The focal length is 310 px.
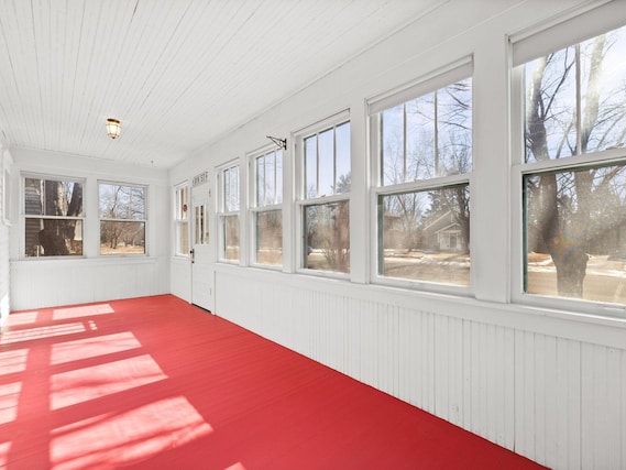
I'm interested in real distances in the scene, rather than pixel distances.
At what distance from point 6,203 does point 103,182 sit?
171 centimetres

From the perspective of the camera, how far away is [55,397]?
7.98ft

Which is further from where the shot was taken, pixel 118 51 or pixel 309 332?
pixel 309 332

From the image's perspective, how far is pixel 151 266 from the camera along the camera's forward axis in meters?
6.84

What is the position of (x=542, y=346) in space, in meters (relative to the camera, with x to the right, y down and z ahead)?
(1.30, 0.63, 1.84)

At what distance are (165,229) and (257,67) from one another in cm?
516

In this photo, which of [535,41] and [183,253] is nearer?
[535,41]

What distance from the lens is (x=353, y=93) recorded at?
9.48ft

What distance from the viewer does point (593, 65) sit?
178 centimetres

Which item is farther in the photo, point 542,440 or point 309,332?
point 309,332

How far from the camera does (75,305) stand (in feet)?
19.0

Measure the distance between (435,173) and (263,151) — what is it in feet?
7.97

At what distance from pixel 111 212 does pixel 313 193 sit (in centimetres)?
516

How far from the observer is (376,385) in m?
2.70

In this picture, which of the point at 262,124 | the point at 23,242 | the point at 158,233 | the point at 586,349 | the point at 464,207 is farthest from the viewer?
the point at 158,233

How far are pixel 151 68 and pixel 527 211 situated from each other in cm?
336

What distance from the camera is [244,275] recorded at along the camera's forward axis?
4.41 m

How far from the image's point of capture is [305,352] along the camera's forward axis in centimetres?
341

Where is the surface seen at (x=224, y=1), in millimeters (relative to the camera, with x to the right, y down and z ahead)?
(-603, -1587, 2111)

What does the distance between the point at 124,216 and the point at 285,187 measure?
474 centimetres

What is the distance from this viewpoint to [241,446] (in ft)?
6.33

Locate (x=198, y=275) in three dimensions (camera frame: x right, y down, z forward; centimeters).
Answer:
(-214, 76, 574)

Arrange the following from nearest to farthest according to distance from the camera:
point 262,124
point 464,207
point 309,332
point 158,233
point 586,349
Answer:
1. point 586,349
2. point 464,207
3. point 309,332
4. point 262,124
5. point 158,233
